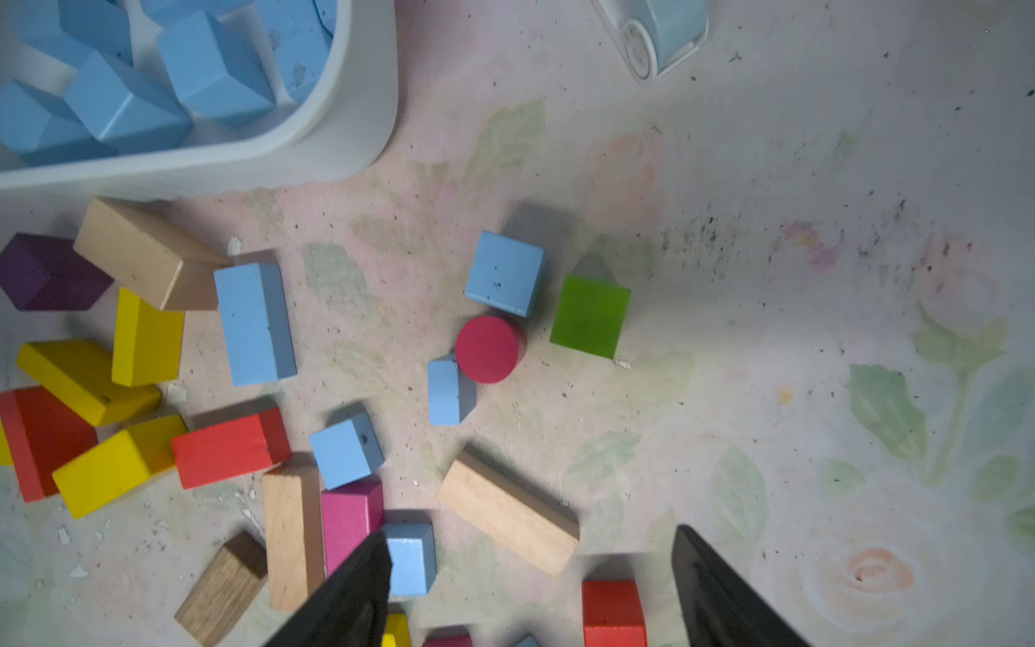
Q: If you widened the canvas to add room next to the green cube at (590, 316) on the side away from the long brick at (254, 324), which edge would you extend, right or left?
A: Right.
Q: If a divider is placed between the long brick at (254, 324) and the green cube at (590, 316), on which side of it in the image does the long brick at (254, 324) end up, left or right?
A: Left.
